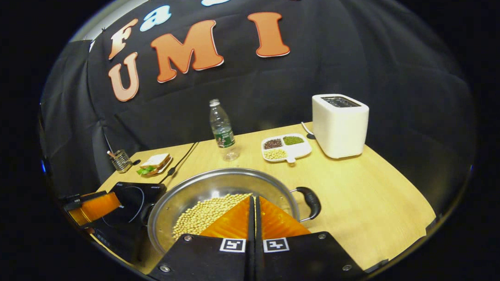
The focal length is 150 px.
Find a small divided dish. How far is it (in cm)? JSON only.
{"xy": [296, 150], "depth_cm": 42.1}
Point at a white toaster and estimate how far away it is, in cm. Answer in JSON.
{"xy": [339, 113], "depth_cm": 29.3}
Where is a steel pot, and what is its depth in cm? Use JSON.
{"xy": [231, 180], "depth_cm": 29.7}
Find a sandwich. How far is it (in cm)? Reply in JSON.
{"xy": [153, 166], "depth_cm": 44.3}
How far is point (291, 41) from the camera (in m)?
0.554
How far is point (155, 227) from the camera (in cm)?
16.6
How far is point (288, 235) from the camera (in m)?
0.075
